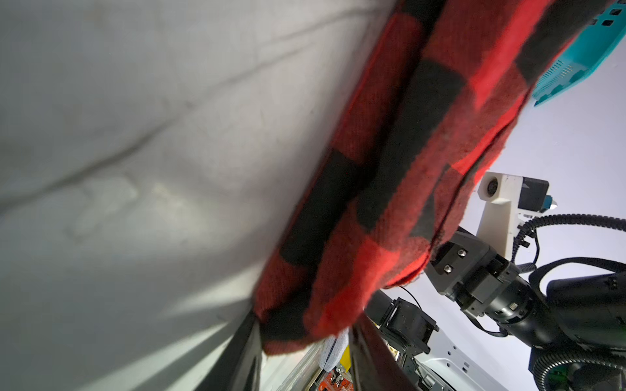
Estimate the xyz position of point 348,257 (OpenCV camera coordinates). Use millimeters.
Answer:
(13, 20, 72)

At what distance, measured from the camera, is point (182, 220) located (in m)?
0.045

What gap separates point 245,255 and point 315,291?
2.8 centimetres

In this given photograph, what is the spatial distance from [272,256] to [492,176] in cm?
28.4

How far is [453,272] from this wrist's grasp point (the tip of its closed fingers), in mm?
218

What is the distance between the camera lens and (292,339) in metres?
0.081

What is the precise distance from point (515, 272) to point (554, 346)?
9.6cm

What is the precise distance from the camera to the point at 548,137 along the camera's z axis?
21.20 inches

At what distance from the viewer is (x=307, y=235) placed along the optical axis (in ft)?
0.263

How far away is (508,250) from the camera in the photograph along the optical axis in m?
0.242

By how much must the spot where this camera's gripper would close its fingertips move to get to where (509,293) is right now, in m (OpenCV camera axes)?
(0.222, 0.052, 0.147)

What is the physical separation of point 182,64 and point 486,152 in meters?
0.120

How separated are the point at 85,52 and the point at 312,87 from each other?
0.038m

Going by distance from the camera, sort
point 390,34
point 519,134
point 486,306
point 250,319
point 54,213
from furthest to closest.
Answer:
1. point 519,134
2. point 486,306
3. point 250,319
4. point 390,34
5. point 54,213

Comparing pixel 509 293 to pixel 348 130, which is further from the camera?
pixel 509 293

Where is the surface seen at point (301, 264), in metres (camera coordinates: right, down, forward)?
(-0.003, 0.025, 0.083)

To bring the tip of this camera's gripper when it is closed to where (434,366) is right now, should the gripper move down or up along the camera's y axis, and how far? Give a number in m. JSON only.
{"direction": "down", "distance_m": 0.254}

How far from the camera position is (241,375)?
0.064 m

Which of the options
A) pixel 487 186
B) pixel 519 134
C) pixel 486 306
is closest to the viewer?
pixel 486 306

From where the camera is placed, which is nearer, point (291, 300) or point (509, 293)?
point (291, 300)

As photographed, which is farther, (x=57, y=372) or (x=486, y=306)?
(x=486, y=306)

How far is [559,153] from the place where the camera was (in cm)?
53.2

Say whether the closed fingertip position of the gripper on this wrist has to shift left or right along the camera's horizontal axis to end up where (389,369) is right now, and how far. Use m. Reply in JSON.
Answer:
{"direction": "right", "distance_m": 0.023}

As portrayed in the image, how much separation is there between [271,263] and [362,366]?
0.044 metres

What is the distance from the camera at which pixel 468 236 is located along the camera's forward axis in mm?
240

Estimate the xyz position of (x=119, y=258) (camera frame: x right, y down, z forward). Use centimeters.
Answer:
(-3.4, 1.1, 3.9)

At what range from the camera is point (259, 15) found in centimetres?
3.6
